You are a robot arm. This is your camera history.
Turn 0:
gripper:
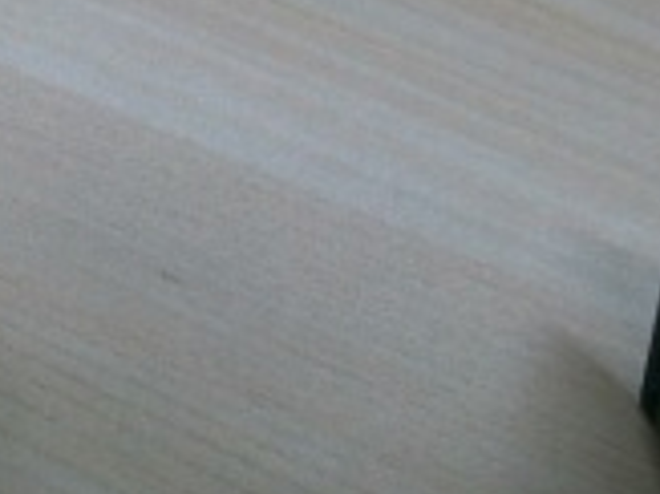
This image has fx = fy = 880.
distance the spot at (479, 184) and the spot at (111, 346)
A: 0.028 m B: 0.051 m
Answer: B
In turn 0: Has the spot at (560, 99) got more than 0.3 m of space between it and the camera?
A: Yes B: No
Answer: B
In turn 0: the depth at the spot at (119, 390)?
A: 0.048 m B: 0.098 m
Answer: B
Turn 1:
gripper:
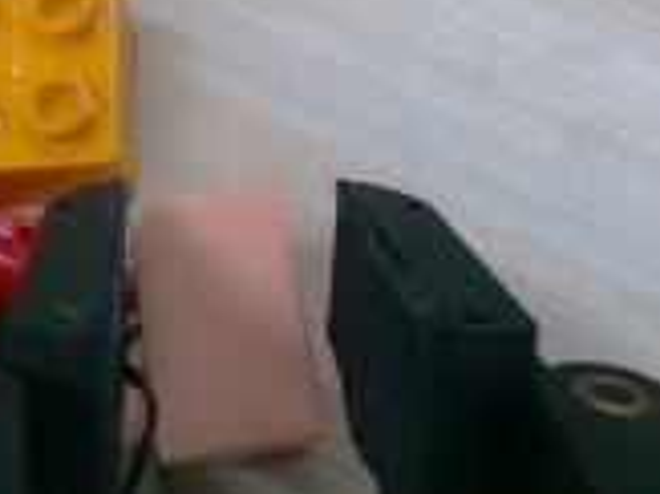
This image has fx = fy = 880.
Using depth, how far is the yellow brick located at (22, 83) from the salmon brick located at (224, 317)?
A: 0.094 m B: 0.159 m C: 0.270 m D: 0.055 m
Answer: D
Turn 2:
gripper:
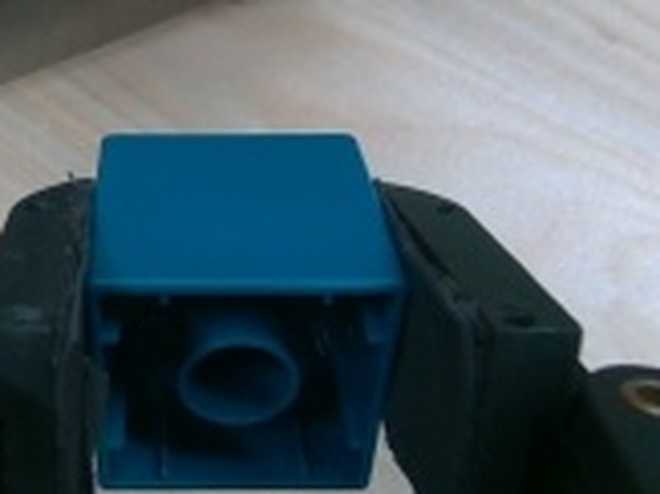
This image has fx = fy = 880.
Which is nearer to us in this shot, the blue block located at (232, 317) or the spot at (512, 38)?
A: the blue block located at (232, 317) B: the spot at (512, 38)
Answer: A
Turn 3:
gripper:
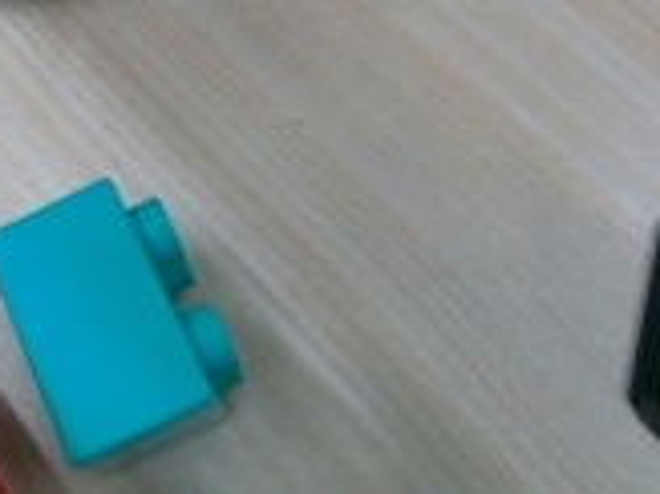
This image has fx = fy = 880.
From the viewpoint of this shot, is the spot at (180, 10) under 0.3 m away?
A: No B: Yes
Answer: B
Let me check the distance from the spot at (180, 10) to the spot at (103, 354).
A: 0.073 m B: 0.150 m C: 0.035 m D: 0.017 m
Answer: A
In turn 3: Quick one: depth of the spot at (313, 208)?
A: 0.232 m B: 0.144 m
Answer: B
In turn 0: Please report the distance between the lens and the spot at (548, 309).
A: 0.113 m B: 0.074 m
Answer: A
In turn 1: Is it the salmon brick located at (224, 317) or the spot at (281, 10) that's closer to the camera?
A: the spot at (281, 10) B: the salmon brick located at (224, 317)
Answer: B
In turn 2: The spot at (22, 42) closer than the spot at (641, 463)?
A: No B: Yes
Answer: A
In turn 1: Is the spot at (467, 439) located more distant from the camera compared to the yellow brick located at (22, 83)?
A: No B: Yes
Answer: A
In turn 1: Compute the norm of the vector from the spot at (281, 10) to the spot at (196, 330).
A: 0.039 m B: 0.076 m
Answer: B
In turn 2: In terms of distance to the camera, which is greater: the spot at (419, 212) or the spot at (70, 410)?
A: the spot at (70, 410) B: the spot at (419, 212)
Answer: B
